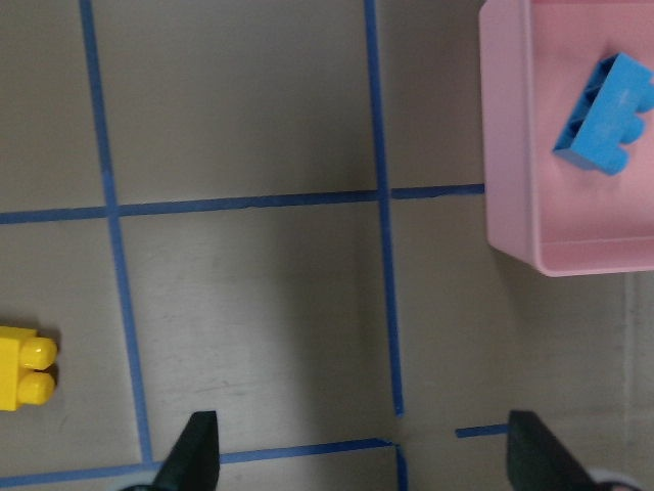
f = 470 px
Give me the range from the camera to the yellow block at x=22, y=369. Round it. From the lens, the yellow block at x=22, y=369 is about 40 centimetres away.
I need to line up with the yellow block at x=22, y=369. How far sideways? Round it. The lateral move that lines the hand up with the yellow block at x=22, y=369 is 27 centimetres to the left.
